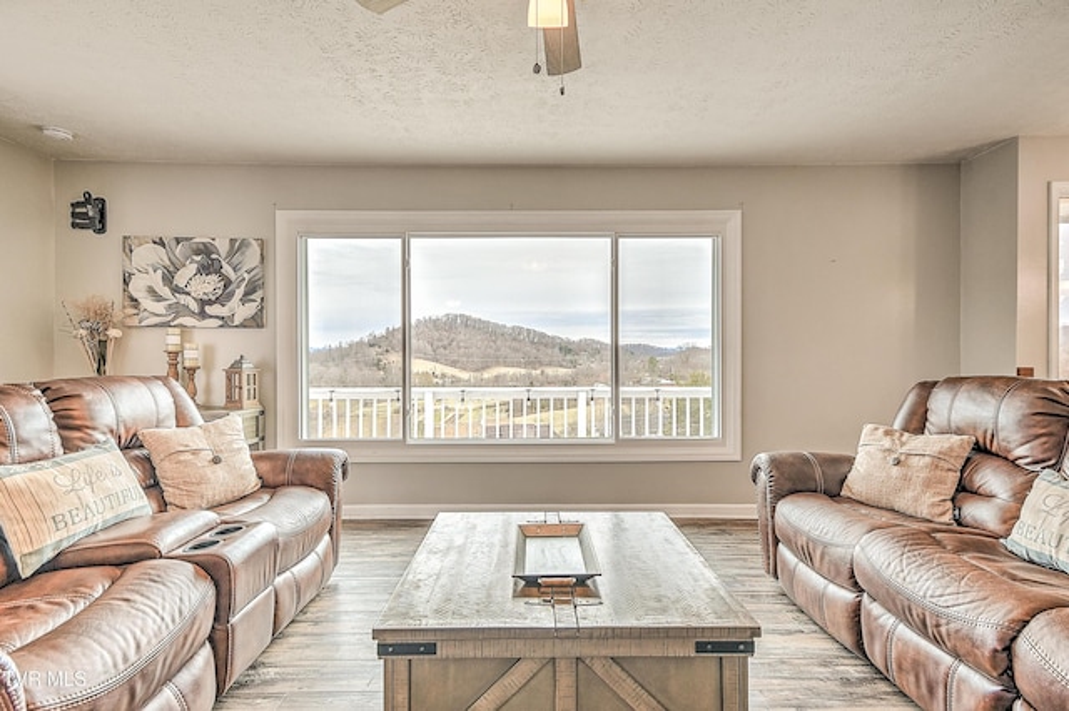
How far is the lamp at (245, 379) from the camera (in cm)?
464.1
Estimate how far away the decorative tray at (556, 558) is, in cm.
254.7
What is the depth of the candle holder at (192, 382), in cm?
468.4
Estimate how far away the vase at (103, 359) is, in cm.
463.3
